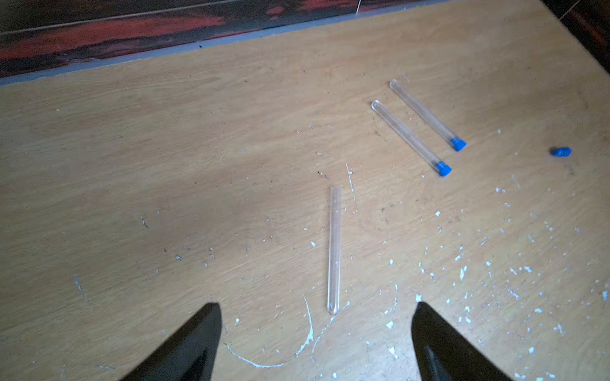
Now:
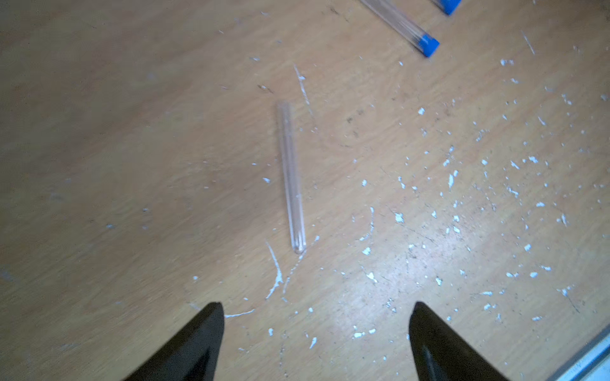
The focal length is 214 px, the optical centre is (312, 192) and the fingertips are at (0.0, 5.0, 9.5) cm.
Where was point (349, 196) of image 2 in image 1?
[378, 271]
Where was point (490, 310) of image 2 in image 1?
out of view
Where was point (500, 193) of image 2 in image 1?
[503, 293]
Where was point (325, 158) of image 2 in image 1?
[361, 235]
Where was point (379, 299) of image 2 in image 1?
[398, 377]
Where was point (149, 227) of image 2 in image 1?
[210, 265]
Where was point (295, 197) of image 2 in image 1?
[334, 263]
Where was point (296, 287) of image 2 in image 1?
[324, 348]
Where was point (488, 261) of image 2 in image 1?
[497, 357]
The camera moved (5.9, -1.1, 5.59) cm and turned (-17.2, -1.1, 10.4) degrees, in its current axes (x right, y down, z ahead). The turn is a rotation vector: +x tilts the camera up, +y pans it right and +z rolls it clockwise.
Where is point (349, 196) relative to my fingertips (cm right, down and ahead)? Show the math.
In image 1: (378, 271)
Lens distortion: small
With the camera's turn undone = (378, 271) rotated by (17.2, 1.1, -10.4) degrees = (386, 191)
Disparity in x = 386 - 349 = 37 px
Pixels from centre = 386 - 312 = 74 px
Depth = (focal length × move right - pixels from centre × move ahead) / disparity = (214 × 5.9 - 74 × 5.59) / 37 = (1262.6 - 413.66) / 37 = 848.94 / 37 = 22.9 cm
Right of the camera = (x - centre x) × depth / focal length = (349 - 312) × 22.9 / 214 = 4.0 cm
Down from the camera = (y - centre y) × depth / focal length = (196 - 192) × 22.9 / 214 = 0.4 cm
From the fingertips = (right, down, depth) - fingertips = (4.0, 0.4, 22.9) - (0.0, 5.0, 9.5) = (4.0, -4.6, 13.4) cm
If I closed now, would that point be between the fingertips? no
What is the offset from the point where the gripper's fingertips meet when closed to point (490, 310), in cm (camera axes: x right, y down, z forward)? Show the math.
In image 1: out of view, so can't triangulate
Depth by eye ≈ 24.0 cm
Right of the camera ≈ 19.9 cm
Down from the camera ≈ 12.4 cm
From the fingertips = (right, down, depth) - fingertips = (19.9, 12.4, 24.0) - (0.0, 5.0, 9.5) = (19.9, 7.4, 14.5) cm
If I closed now, would that point be between the fingertips? no
